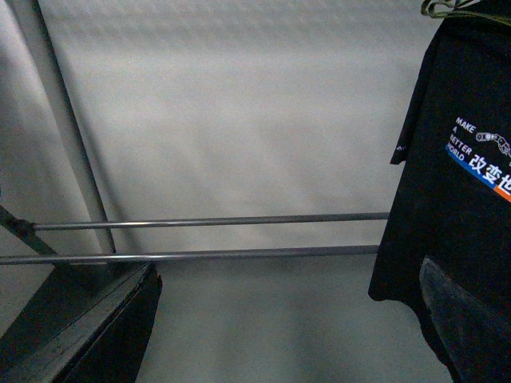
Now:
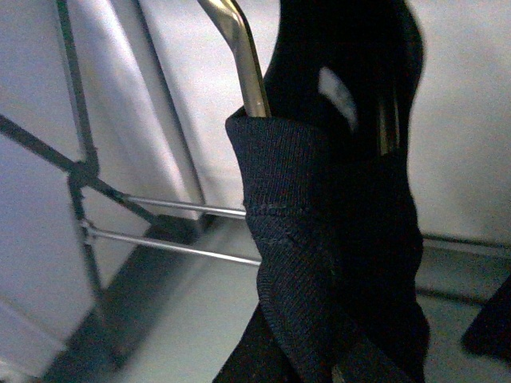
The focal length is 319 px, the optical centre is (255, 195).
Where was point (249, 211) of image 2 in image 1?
moved
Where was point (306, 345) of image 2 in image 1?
on the gripper
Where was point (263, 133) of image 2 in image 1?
moved
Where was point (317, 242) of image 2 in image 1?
out of view
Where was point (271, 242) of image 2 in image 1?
moved
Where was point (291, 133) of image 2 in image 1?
moved
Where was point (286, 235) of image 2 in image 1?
moved
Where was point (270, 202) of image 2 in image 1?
moved
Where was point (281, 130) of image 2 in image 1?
moved
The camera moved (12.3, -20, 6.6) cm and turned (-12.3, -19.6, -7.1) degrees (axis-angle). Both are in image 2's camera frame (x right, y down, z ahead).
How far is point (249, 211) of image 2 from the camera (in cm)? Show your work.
Same point in image 1: it moved, so can't triangulate
Depth by eye ~ 7.3 cm
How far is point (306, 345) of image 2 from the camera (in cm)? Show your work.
Same point in image 1: it moves with the camera, so can't triangulate
Depth by eye ~ 6.7 cm
